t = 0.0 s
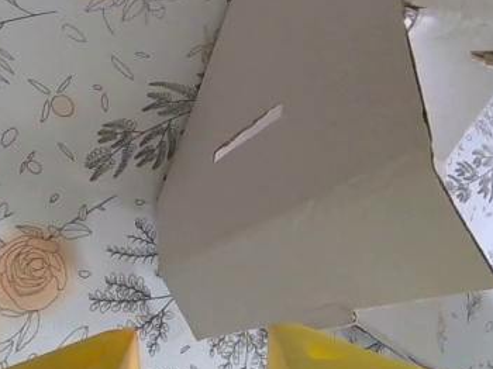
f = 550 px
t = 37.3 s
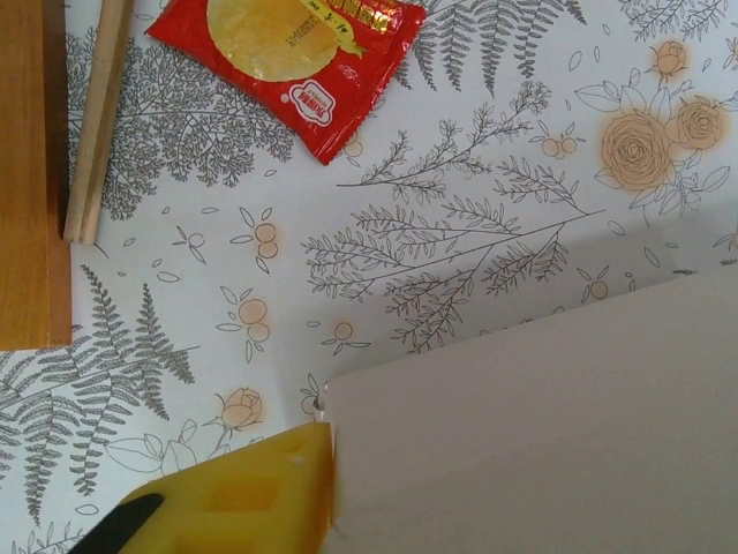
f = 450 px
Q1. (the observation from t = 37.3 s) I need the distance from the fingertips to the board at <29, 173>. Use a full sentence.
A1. From the fingertips, the distance to the board at <29, 173> comes to 187 mm.

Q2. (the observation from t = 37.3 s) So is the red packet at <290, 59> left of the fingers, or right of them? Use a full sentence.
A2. The lateral correction needed for the red packet at <290, 59> is to the left.

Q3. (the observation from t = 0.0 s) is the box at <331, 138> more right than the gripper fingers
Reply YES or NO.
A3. YES

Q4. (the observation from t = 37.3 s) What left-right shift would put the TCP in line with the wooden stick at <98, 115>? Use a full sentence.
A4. In the left-right direction, the wooden stick at <98, 115> is displaced from the claw by 121 mm left.

